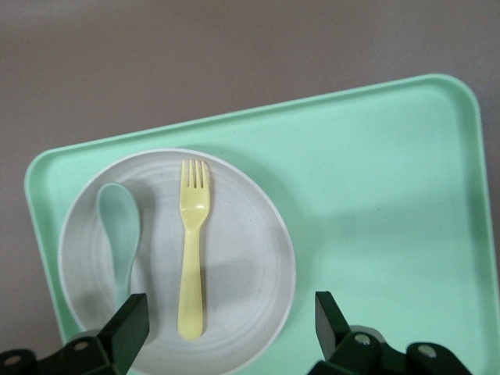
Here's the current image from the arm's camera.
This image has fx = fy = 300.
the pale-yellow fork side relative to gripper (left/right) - Left.
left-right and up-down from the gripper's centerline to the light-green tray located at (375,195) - Right: 114 mm and up: 44 mm.
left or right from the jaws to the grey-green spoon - Left.
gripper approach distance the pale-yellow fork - 101 mm.
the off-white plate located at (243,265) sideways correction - Right: 4 mm.
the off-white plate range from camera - 267 mm.
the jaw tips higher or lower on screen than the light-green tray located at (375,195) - Lower.
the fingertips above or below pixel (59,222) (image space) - Below.
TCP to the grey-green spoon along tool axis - 108 mm.
